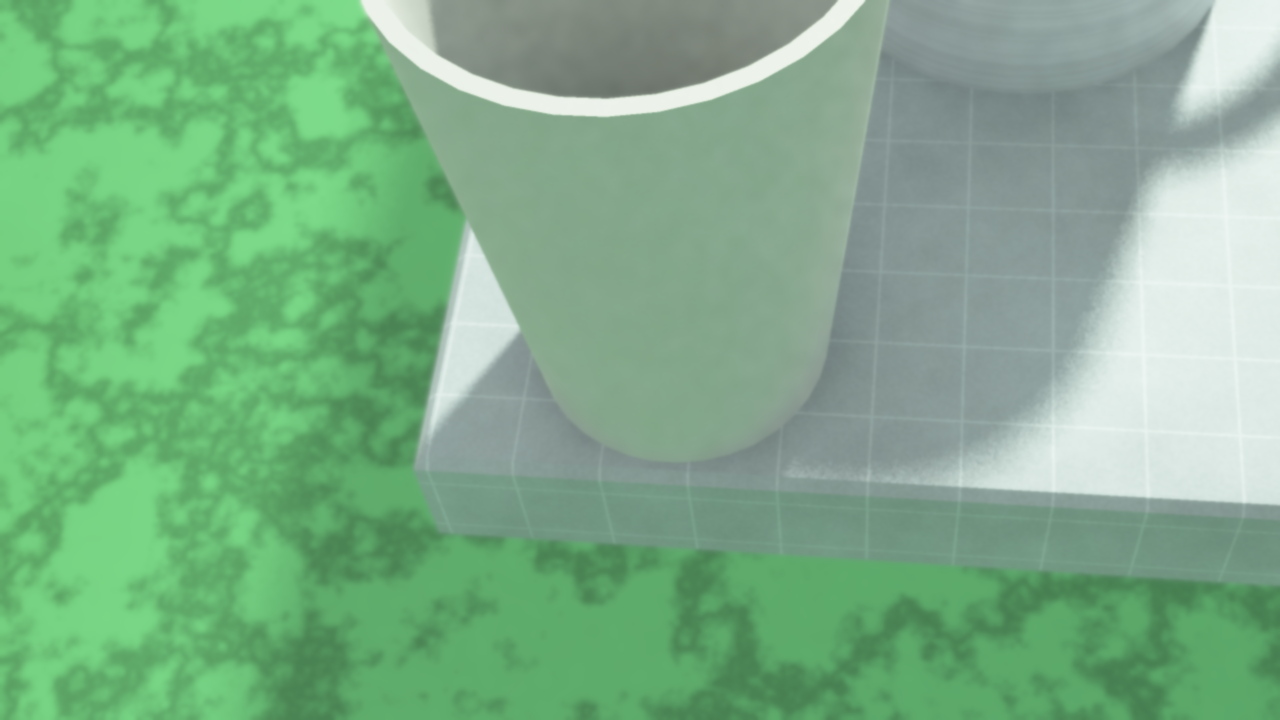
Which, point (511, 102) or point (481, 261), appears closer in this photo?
point (511, 102)

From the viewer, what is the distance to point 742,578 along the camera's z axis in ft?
3.826

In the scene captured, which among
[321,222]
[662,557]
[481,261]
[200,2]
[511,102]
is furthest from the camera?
[200,2]

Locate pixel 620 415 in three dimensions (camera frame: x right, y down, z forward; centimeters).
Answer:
(-0.3, 1.0, 32.5)

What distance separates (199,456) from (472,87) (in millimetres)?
1055

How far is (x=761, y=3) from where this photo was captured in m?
0.314

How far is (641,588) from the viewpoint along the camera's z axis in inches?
46.04

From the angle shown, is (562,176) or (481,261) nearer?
(562,176)

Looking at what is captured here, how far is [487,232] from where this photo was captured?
0.287m

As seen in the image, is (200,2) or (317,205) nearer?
(317,205)

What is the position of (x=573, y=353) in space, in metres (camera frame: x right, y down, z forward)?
(-0.011, -0.001, 0.309)

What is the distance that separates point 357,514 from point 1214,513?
3.093 ft

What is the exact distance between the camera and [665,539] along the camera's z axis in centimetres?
35.9

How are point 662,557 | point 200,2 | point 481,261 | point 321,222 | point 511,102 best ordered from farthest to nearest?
point 200,2, point 321,222, point 662,557, point 481,261, point 511,102

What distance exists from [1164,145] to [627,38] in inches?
4.57

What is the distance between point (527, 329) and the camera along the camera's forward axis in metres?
0.317

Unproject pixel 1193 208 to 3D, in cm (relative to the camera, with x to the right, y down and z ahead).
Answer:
(10.9, -3.0, 35.9)

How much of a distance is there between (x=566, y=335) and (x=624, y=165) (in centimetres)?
5.9

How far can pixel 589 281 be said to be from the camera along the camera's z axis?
0.281 meters

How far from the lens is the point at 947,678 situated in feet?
3.663

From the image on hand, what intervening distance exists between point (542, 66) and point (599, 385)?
0.189 ft

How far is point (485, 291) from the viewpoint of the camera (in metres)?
0.365

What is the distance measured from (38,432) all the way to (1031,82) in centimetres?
103.8
